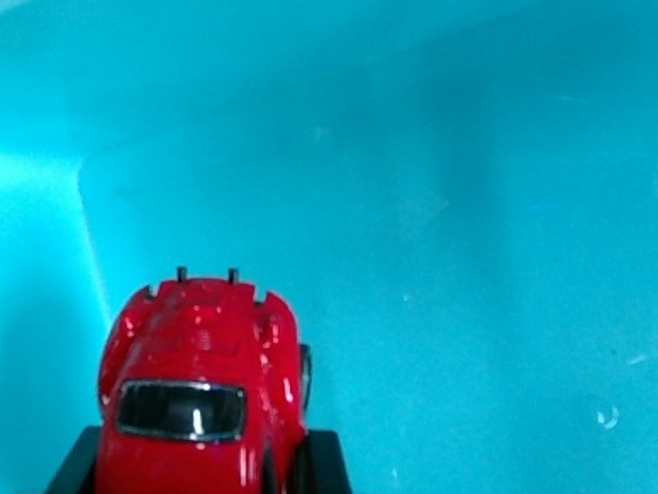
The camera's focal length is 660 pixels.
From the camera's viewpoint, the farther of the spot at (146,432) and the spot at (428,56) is the spot at (428,56).
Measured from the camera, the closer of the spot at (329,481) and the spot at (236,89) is the spot at (329,481).
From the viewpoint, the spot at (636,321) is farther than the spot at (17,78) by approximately 33 millimetres.
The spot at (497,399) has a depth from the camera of 190 millimetres.
